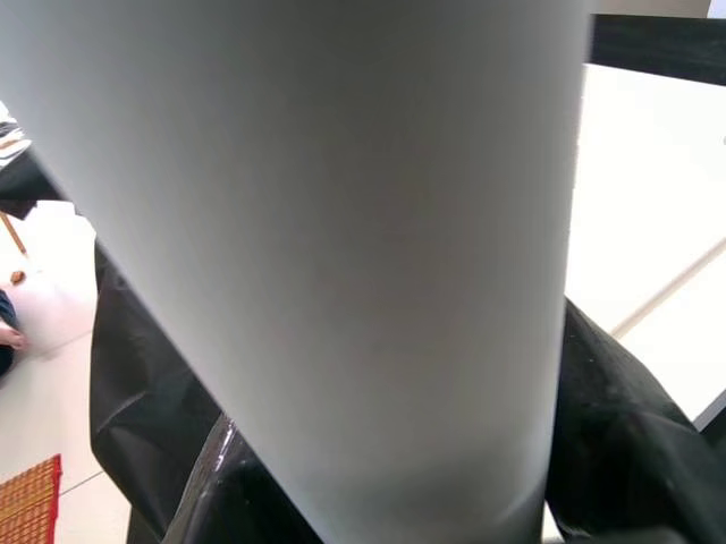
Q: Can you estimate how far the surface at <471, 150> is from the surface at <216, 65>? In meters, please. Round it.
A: about 0.02 m
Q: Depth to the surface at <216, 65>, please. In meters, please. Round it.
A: about 0.04 m
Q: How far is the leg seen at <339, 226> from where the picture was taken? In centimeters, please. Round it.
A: about 4 cm
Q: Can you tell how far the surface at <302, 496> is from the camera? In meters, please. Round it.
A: about 0.06 m
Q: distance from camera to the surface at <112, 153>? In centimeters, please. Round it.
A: about 4 cm
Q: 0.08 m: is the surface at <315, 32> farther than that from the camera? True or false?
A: false
